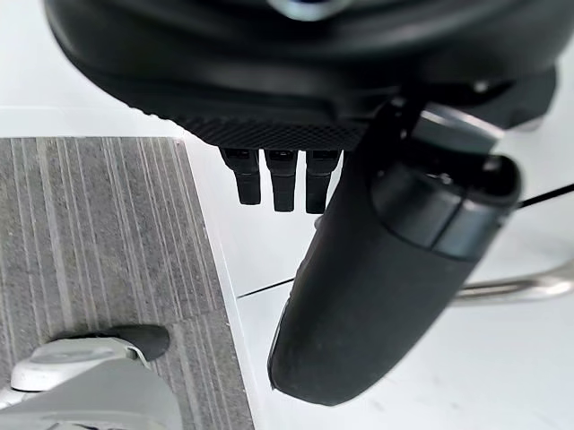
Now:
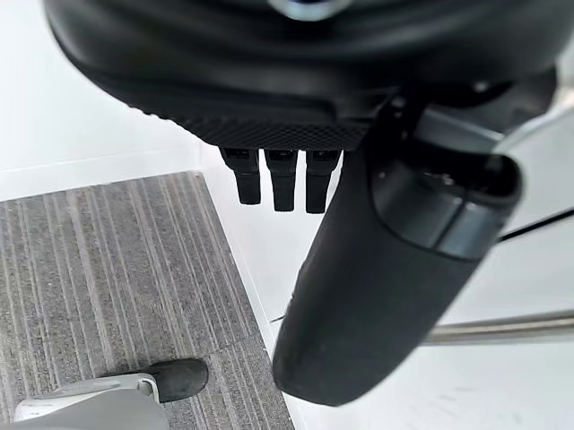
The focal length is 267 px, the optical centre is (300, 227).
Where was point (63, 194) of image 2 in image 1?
[32, 141]
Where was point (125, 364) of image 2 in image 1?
[84, 323]
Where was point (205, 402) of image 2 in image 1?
[163, 368]
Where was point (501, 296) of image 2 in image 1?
hidden
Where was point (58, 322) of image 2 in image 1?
[16, 274]
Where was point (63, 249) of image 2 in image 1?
[27, 199]
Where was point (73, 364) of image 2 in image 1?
[30, 317]
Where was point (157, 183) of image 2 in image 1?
[135, 144]
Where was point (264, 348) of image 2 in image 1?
[227, 323]
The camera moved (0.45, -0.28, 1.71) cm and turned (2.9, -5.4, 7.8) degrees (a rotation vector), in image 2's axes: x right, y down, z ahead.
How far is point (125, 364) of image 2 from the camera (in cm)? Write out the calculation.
In image 1: (84, 323)
Lens distortion: small
With the camera's turn undone = (84, 323) rotated by (-2.9, 5.4, -7.8) degrees = (134, 357)
Shift in x = 134 - 125 = 9 px, too small to triangulate
Depth ≈ 50.3 cm
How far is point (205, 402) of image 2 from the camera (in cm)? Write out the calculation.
In image 1: (163, 368)
Lens distortion: small
With the camera's turn undone = (163, 368) rotated by (-2.9, 5.4, -7.8) degrees = (211, 395)
Shift in y = 395 - 402 = -7 px, too small to triangulate
Depth ≈ 52.0 cm
